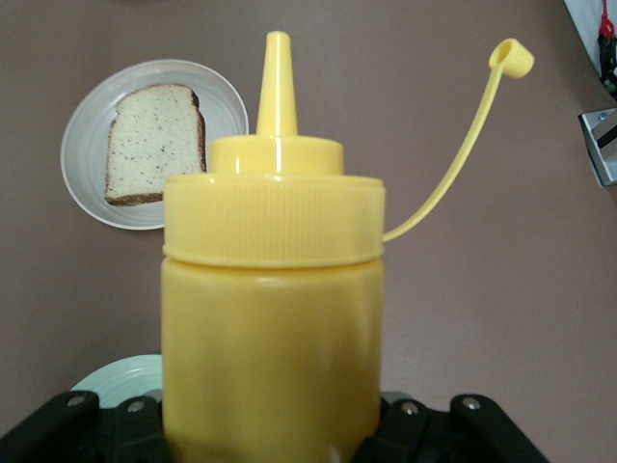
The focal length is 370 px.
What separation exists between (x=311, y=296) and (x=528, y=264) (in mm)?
348

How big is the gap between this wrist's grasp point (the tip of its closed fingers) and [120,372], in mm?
228

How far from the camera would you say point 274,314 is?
72mm

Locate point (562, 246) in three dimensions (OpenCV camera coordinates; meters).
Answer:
(0.242, 0.013, 0.355)

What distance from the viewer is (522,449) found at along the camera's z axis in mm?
84

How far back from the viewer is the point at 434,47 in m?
0.430

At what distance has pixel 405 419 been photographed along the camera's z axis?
4.07 inches

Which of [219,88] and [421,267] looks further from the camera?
[219,88]

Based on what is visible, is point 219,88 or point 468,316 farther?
point 219,88

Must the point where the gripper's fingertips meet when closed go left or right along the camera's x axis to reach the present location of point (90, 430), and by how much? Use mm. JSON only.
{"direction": "left", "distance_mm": 49}

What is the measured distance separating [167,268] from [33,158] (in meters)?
0.446

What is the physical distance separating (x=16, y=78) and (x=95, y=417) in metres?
0.514

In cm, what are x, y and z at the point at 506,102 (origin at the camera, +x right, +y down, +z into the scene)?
(21.4, -14.2, 40.4)

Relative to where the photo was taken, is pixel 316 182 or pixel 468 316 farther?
pixel 468 316

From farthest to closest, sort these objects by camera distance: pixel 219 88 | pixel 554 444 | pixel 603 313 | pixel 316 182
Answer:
pixel 219 88 > pixel 603 313 > pixel 554 444 > pixel 316 182

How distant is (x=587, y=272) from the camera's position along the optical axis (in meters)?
0.347

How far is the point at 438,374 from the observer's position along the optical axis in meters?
0.328

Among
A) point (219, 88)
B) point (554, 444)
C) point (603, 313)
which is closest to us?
point (554, 444)

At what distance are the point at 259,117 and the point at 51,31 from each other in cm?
53.8

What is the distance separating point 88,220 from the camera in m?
0.389

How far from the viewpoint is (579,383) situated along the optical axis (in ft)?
1.049

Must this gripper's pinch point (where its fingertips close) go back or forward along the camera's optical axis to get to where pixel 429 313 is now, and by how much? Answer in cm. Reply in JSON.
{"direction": "forward", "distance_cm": 18.0}

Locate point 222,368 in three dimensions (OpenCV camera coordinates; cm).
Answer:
(-1.8, 2.7, 7.4)

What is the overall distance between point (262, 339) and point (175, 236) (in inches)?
1.11

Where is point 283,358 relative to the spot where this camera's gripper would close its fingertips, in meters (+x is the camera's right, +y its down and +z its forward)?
(0.006, -0.035, -0.090)

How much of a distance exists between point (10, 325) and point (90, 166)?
0.174 m

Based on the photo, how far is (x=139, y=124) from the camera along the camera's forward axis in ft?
1.311
